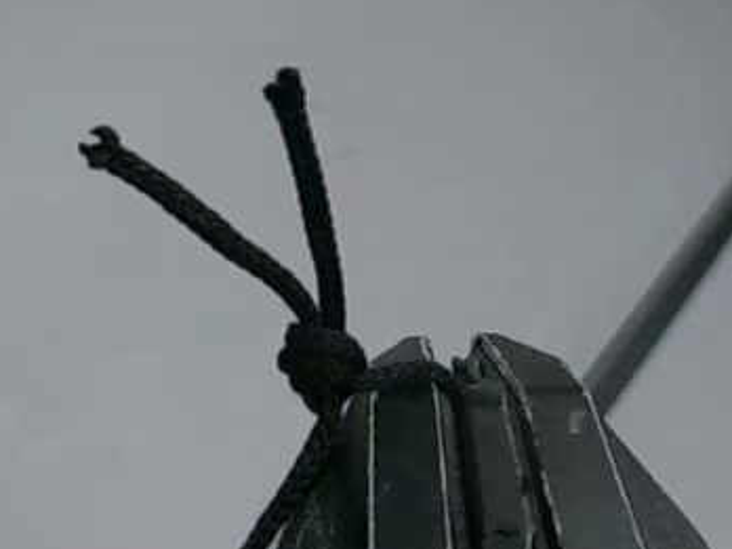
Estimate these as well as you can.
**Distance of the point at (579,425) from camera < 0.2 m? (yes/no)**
yes

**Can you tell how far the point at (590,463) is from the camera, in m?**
The camera is 0.072 m from the point at (590,463).

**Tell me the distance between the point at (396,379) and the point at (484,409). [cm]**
Best guess: 0.9 cm.

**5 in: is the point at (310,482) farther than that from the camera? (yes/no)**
no

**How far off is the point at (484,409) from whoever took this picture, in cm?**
It's roughly 7.9 cm from the lens.

